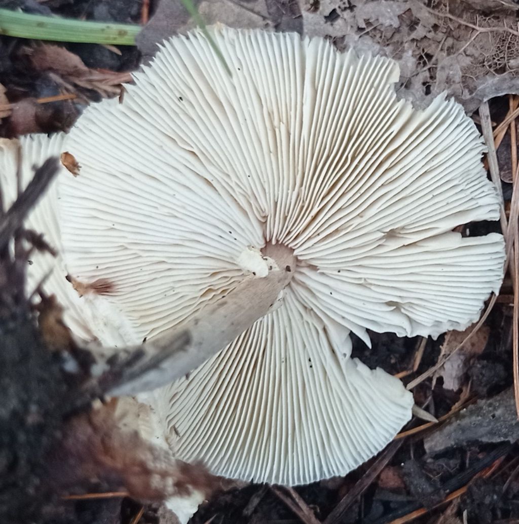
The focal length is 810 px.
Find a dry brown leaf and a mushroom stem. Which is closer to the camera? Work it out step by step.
Dry brown leaf: at (75, 71), depth ≈ 17.9 cm
Mushroom stem: at (196, 332), depth ≈ 14.3 cm
Compare the depths: 14.3 < 17.9
Answer: mushroom stem
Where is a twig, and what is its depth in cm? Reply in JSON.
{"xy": [492, 159], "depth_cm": 17.4}
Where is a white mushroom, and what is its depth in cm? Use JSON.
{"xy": [295, 197], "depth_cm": 14.7}
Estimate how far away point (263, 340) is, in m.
0.169
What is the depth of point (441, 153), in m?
0.144
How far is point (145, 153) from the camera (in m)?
0.145
